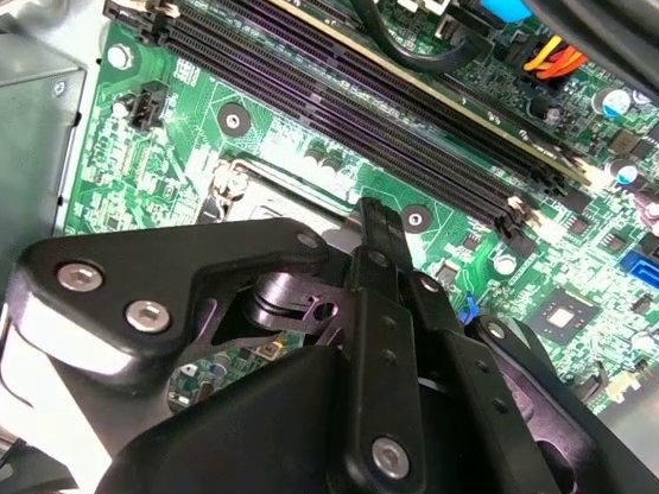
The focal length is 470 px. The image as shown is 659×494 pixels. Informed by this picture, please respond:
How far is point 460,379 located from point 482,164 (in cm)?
9.6

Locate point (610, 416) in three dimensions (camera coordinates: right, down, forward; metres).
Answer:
(0.125, 0.075, 0.203)

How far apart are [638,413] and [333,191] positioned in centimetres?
16.5

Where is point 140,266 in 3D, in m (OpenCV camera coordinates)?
(-0.033, 0.003, 0.082)

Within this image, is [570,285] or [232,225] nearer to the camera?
[232,225]

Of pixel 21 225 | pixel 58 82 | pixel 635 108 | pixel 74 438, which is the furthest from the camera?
pixel 21 225

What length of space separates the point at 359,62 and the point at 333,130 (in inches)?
0.93

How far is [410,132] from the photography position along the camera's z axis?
0.519 ft

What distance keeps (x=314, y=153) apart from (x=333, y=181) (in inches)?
0.47

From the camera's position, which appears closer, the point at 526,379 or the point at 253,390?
the point at 253,390

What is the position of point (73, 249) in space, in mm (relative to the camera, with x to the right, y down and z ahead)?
(-42, 1, 78)

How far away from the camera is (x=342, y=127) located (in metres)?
0.16

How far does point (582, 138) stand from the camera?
15.4 centimetres

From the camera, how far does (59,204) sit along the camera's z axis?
0.679 feet

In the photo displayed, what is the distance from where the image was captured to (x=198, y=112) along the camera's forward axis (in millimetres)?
170

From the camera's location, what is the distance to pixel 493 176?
0.16 meters

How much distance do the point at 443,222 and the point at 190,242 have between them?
107 mm

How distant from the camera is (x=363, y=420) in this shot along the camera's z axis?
6.7cm

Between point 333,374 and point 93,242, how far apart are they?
1.88 inches

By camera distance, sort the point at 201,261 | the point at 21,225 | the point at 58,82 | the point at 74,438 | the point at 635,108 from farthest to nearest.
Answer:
1. the point at 21,225
2. the point at 58,82
3. the point at 635,108
4. the point at 201,261
5. the point at 74,438

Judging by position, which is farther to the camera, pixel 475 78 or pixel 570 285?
pixel 570 285

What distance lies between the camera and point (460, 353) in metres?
0.10

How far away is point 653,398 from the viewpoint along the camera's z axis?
194mm
